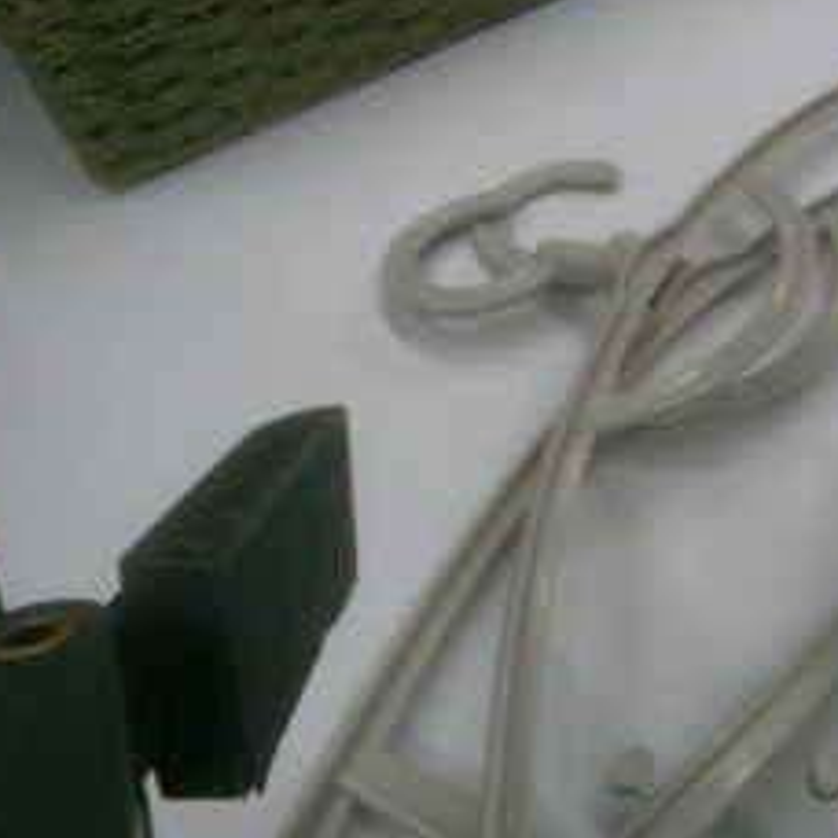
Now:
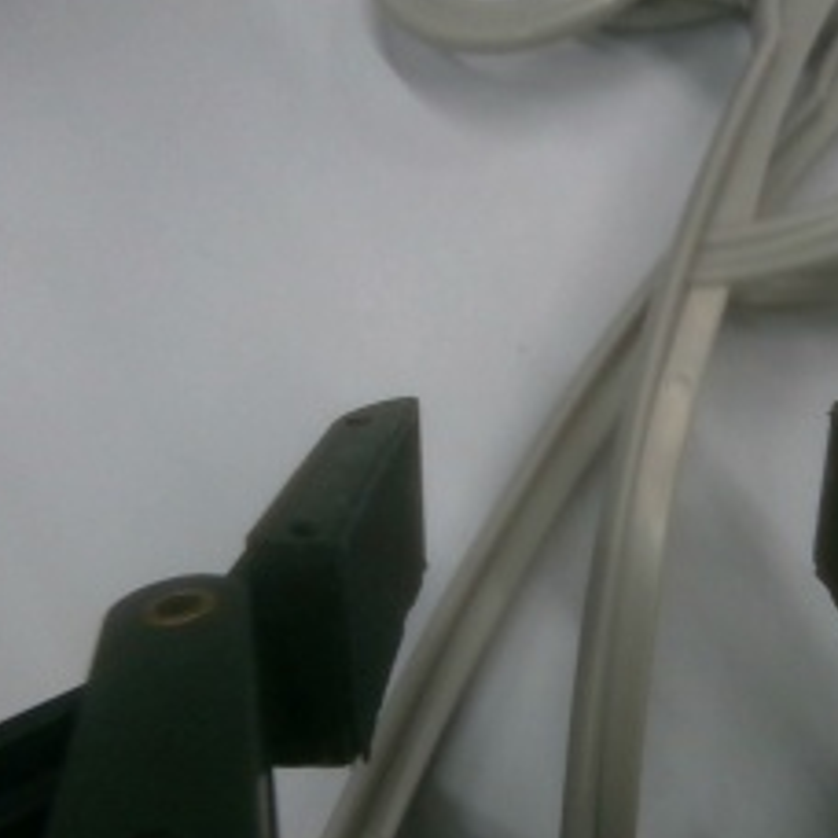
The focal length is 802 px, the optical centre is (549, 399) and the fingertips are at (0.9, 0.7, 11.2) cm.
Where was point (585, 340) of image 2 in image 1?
[503, 475]
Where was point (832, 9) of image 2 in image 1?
[665, 275]
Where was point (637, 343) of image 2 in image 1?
[536, 466]
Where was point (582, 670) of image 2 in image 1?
[496, 689]
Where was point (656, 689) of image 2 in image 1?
[545, 711]
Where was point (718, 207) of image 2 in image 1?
[589, 389]
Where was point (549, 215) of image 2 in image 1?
[486, 406]
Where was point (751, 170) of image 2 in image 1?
[610, 366]
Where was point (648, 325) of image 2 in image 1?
[544, 454]
